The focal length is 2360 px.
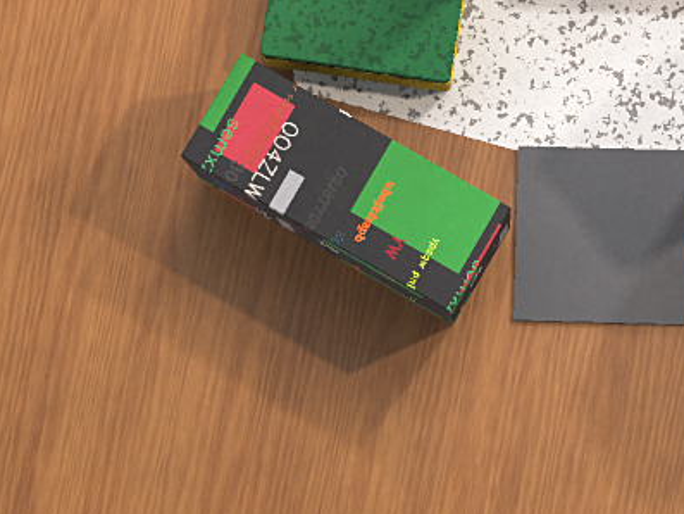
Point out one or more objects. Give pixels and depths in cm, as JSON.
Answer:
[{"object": "tile", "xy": [603, 235], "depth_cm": 128.3}, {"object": "box", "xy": [347, 188], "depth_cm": 120.9}]

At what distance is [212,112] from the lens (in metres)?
1.217

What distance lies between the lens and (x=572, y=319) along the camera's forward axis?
1.280 meters

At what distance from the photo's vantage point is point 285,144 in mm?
1213

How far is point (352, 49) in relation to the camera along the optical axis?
1.273m

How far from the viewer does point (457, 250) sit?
1202mm

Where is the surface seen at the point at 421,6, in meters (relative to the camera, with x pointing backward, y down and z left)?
(-1.274, -0.135, -0.043)

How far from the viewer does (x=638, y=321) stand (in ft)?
4.190

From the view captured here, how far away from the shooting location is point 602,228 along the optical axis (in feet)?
4.212

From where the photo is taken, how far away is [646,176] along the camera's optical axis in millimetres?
1285
